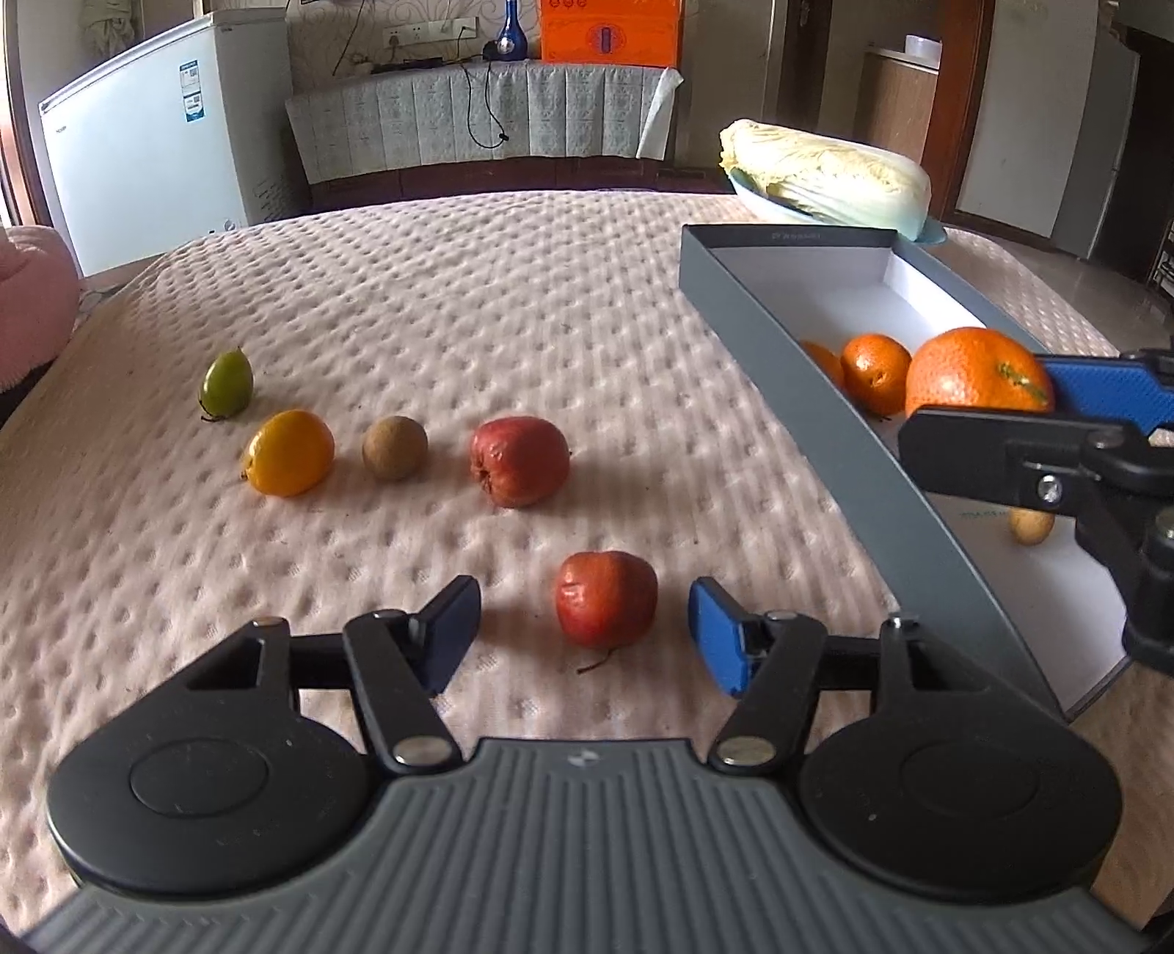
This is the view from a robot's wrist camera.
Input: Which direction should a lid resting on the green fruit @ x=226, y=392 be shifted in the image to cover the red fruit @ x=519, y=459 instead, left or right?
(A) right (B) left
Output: (A)
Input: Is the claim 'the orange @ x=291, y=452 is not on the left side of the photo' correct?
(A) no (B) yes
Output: (A)
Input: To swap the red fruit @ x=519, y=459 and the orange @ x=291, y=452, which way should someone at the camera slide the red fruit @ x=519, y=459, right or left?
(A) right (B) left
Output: (B)
